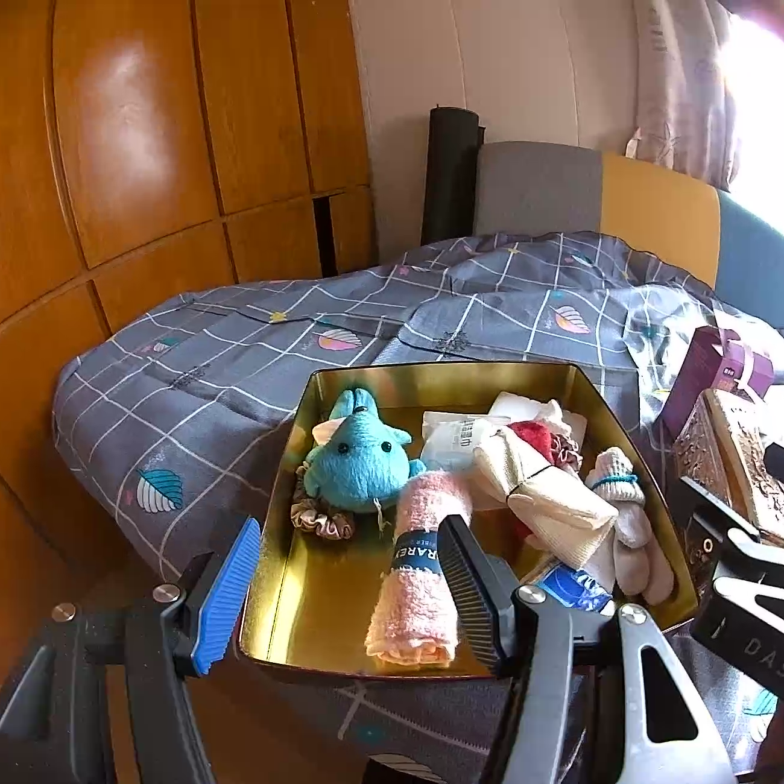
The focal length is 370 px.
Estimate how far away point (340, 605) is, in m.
0.233
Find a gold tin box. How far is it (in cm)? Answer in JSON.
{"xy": [313, 589], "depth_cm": 24.5}
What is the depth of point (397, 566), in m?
0.206
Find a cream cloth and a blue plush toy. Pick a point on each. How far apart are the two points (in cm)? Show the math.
Cream cloth: pixel (568, 515), depth ≈ 19.0 cm
Blue plush toy: pixel (363, 467), depth ≈ 25.7 cm
Offset in the image plane ≈ 12.5 cm
Depth offset = 25.7 - 19.0 = 6.7 cm
Distance = √(offset in the image plane² + depth offset²) = √(12.5² + 6.7²) = 14.2 cm
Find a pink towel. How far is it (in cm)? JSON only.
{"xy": [414, 616], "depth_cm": 17.5}
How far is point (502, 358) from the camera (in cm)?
44.1
